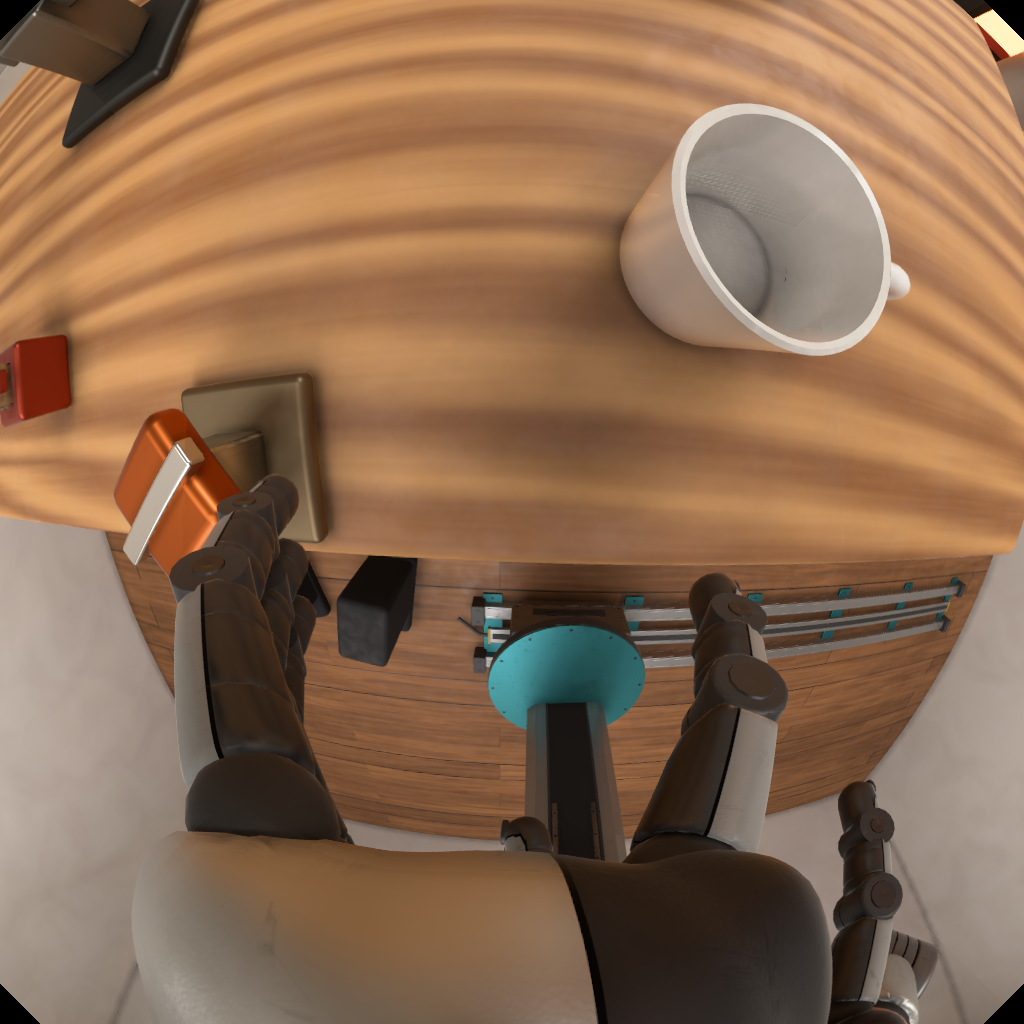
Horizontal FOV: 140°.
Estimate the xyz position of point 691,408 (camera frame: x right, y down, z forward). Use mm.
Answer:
(87, -50, 186)

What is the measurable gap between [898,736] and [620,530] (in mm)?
3171

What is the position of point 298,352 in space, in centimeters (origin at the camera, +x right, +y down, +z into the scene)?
(-10.8, -8.1, 18.3)

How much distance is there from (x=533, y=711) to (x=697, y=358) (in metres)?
1.091

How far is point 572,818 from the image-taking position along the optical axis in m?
0.741

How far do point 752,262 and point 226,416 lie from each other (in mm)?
275

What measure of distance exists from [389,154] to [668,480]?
216mm

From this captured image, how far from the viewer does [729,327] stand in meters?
0.106

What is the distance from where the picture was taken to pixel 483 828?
1.826 metres

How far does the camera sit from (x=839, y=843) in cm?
9.9

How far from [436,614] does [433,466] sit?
1.164m

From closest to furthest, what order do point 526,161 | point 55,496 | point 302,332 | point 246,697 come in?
point 246,697, point 526,161, point 302,332, point 55,496

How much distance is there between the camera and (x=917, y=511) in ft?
0.643

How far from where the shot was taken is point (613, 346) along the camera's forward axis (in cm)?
17.8

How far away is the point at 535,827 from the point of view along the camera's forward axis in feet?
0.354

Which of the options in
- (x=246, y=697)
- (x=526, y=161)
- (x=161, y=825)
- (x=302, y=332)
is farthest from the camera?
(x=161, y=825)

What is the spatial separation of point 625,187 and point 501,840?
266 millimetres

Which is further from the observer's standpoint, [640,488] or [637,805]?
[637,805]

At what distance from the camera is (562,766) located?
0.883 m

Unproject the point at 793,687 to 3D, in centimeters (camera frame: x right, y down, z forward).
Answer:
(119.2, 74.3, 139.0)

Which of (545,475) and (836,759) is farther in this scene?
(836,759)

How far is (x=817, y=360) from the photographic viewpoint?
17.1 cm

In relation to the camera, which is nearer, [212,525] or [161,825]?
[212,525]
